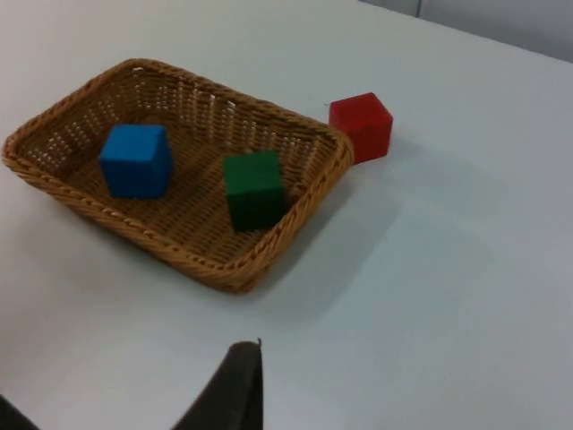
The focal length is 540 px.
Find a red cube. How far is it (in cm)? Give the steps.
Position in the image: (361, 116)
Edges: (354, 97), (371, 159)
Apparent size = √((371 − 354)² + (159 − 97)²) = 64 px
Actual size ≈ 6.6 cm
Depth = focal length × actual size / apparent size = 540 × 6.6 / 64 = 55.7 cm
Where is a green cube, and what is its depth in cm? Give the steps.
Position in the image: (253, 183)
Edges: (249, 154), (260, 227)
Apparent size = √((260 − 249)² + (227 − 154)²) = 74 px
Actual size ≈ 6.7 cm
Depth = focal length × actual size / apparent size = 540 × 6.7 / 74 = 48.9 cm
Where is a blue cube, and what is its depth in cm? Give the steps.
Position in the image: (136, 161)
Edges: (136, 124), (136, 198)
Apparent size = 198 − 124 = 74 px
Actual size ≈ 7.1 cm
Depth = focal length × actual size / apparent size = 540 × 7.1 / 74 = 51.8 cm
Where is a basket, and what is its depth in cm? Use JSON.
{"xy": [213, 121], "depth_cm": 57.6}
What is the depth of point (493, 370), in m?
0.417
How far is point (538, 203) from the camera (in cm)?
52.9
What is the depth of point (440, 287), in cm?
46.8
